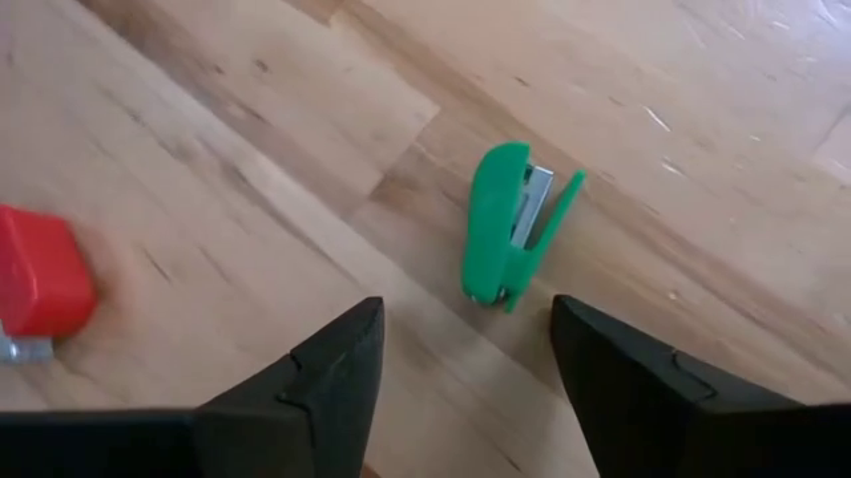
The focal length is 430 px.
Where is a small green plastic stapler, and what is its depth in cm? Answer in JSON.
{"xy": [512, 183], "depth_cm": 9.9}
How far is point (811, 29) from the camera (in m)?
0.11
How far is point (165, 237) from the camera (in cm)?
12.5
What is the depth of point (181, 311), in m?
0.12
